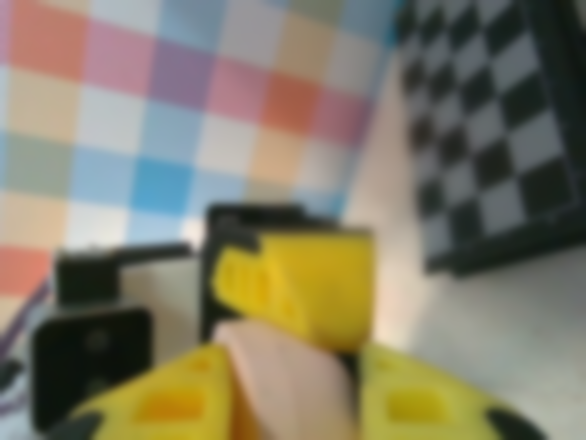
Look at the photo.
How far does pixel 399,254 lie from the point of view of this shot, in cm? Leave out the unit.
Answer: 51.8
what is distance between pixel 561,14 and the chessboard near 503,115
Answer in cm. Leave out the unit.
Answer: 8.7
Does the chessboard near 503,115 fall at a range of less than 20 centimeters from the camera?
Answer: no
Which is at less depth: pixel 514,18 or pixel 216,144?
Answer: pixel 514,18
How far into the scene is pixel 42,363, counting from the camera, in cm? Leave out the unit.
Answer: 13.0
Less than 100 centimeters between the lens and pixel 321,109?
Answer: yes
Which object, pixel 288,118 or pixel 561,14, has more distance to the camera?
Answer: pixel 288,118
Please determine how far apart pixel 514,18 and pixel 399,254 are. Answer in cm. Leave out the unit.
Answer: 28.6
